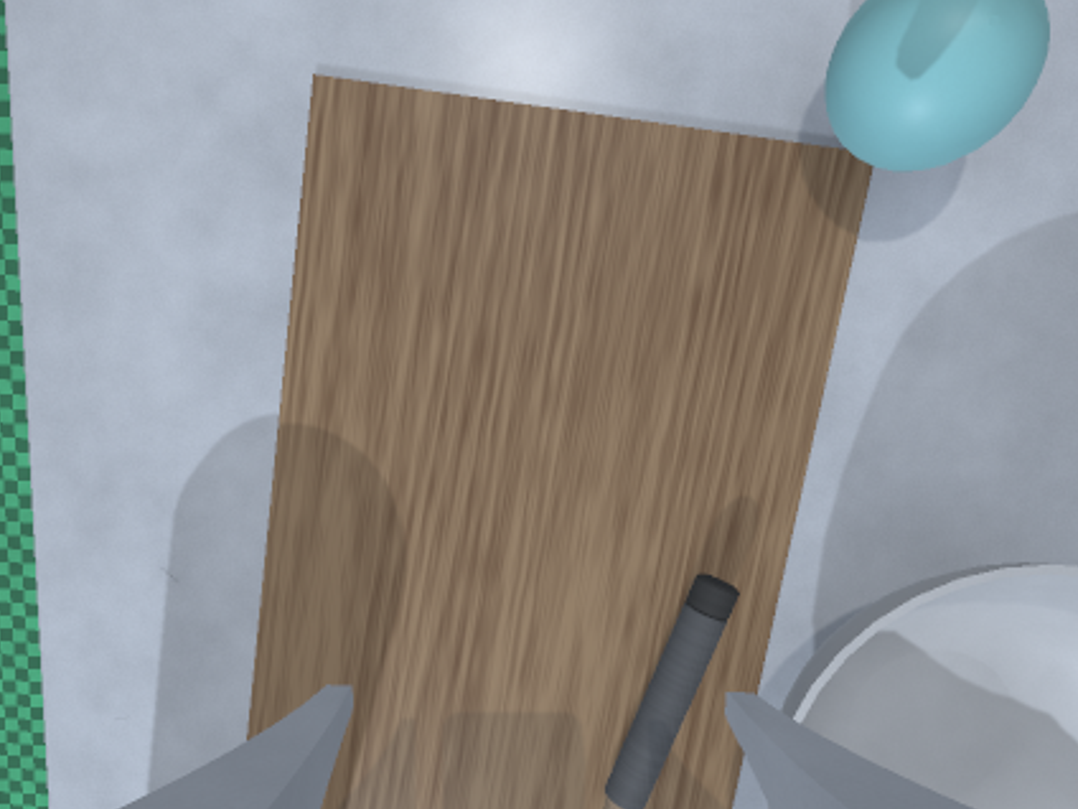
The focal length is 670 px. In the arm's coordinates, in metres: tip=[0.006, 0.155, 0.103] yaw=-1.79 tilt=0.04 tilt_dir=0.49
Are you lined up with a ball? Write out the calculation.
Ball: at (936, 62)
Spot straight below the gripper: (529, 558)
Gap right in the image ≈ 0.106 m
Gap up in the image ≈ 0.156 m
Image right, in the arm's axes = (cos(yaw), sin(yaw)) = (cos(-1.79), sin(-1.79)) = (-0.217, -0.976)
Image up, in the arm's axes = (-sin(yaw), cos(yaw)) = (0.976, -0.217)
Move = gap right × image right + gap up × image up = 0.106 × (-0.217, -0.976) + 0.156 × (0.976, -0.217) = (0.129, -0.137) m
Target = tip + move = (0.006, 0.155) + (0.129, -0.137) = (0.135, 0.018) m
Length of the move = √(0.129² + (-0.137)²) = 0.188 m
Lined up (within 0.02 m)? 0.188 ≥ 0.02, so no
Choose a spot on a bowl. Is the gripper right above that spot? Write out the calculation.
Bowl: at (1028, 711)
Spot straight below the gripper: (529, 558)
Gap right in the image ≈ 0.191 m
Gap up in the image ≈ -0.054 m
Image right, in the arm's axes = (cos(yaw), sin(yaw)) = (cos(-1.79), sin(-1.79)) = (-0.217, -0.976)
Image up, in the arm's axes = (-sin(yaw), cos(yaw)) = (0.976, -0.217)
Move = gap right × image right + gap up × image up = 0.191 × (-0.217, -0.976) + (-0.054) × (0.976, -0.217) = (-0.094, -0.175) m
Target = tip + move = (0.006, 0.155) + (-0.094, -0.175) = (-0.088, -0.020) m
Length of the move = √((-0.094)² + (-0.175)²) = 0.199 m
Lined up (within 0.02 m)? 0.199 ≥ 0.02, so no
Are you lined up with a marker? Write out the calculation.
Marker: at (667, 703)
Spot straight below the gripper: (529, 558)
Gap right in the image ≈ 0.052 m
Gap up in the image ≈ -0.049 m
Image right, in the arm's axes = (cos(yaw), sin(yaw)) = (cos(-1.79), sin(-1.79)) = (-0.217, -0.976)
Image up, in the arm's axes = (-sin(yaw), cos(yaw)) = (0.976, -0.217)
Move = gap right × image right + gap up × image up = 0.052 × (-0.217, -0.976) + (-0.049) × (0.976, -0.217) = (-0.059, -0.040) m
Target = tip + move = (0.006, 0.155) + (-0.059, -0.040) = (-0.053, 0.115) m
Length of the move = √((-0.059)² + (-0.040)²) = 0.071 m
Lined up (within 0.02 m)? 0.071 ≥ 0.02, so no
